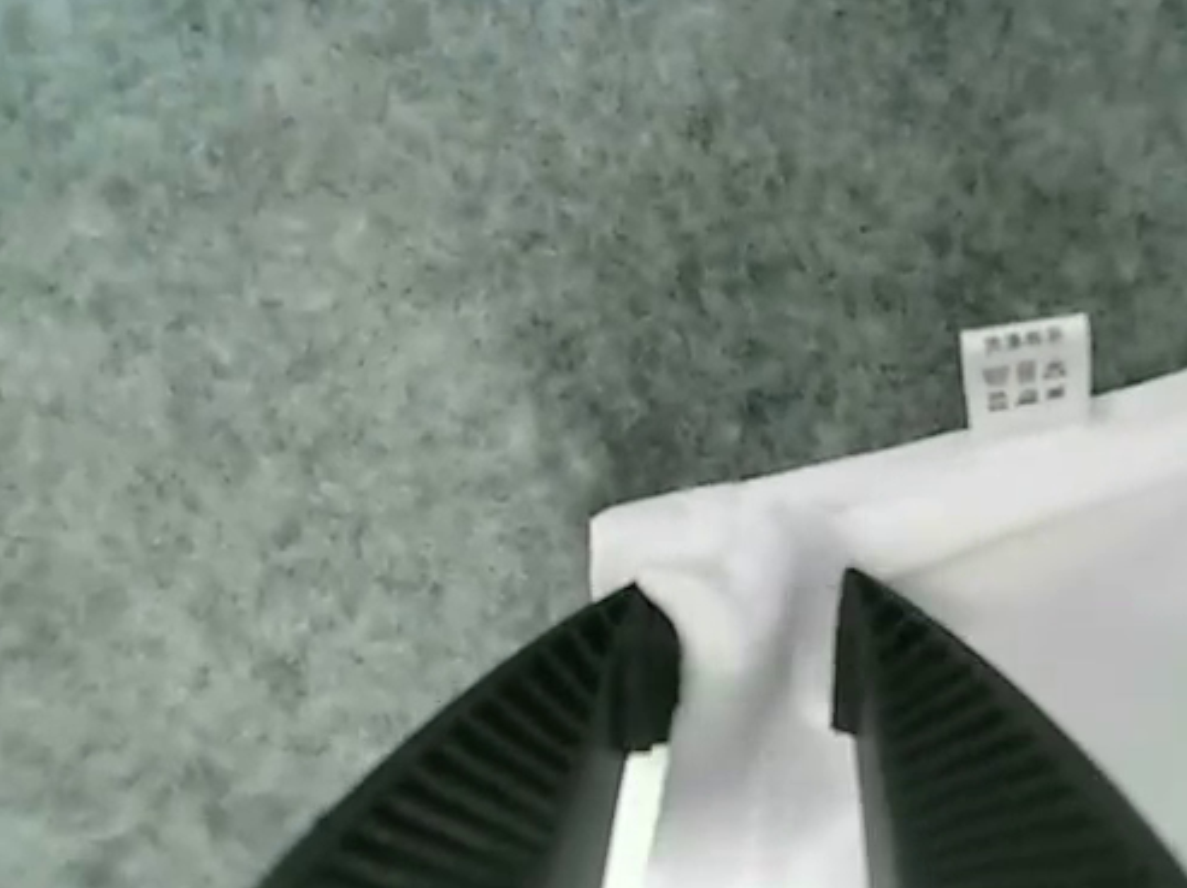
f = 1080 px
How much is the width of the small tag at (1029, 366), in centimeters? 1.5 cm.
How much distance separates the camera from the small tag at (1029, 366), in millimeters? 128 mm.
